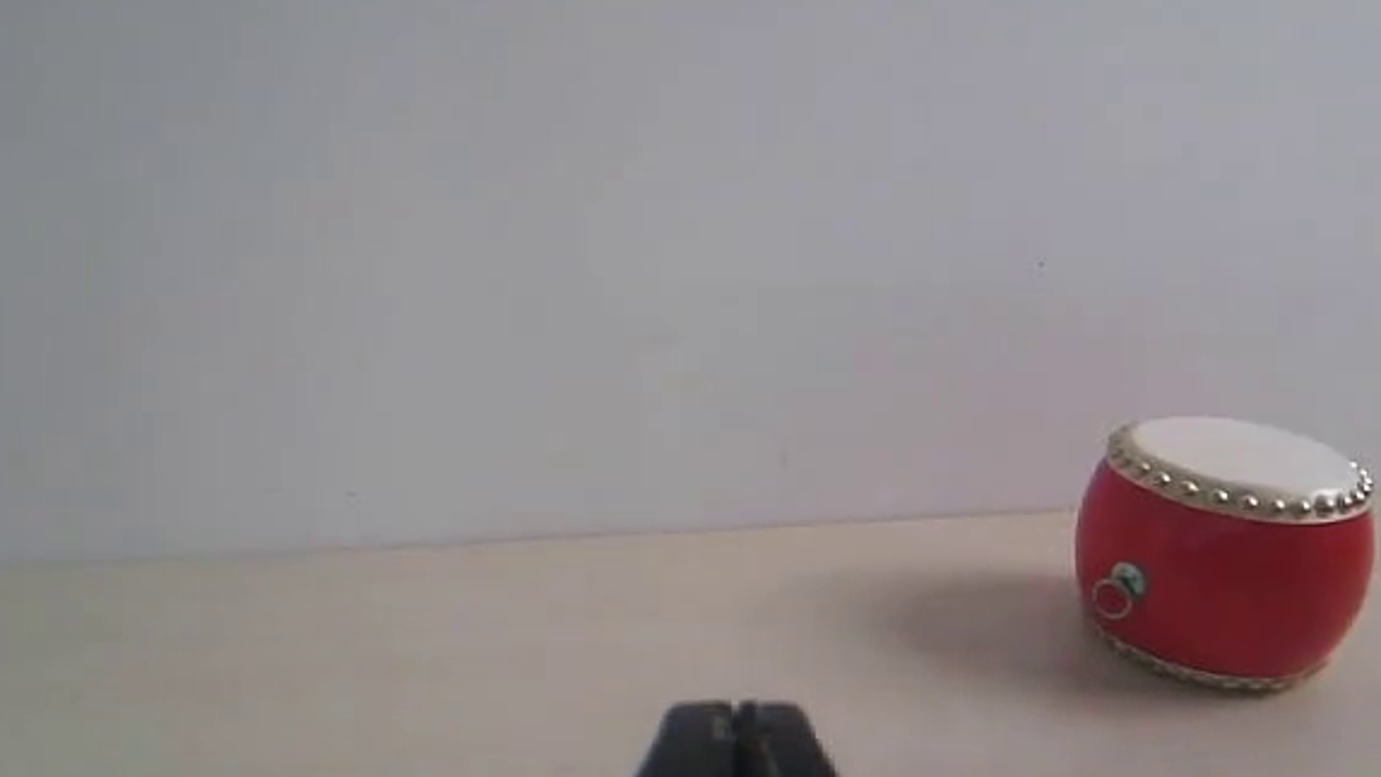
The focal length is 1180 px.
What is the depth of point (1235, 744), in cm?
53.4
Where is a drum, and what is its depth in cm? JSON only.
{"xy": [1225, 554], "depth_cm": 53.5}
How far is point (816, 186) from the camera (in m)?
0.645
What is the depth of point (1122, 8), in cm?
64.3
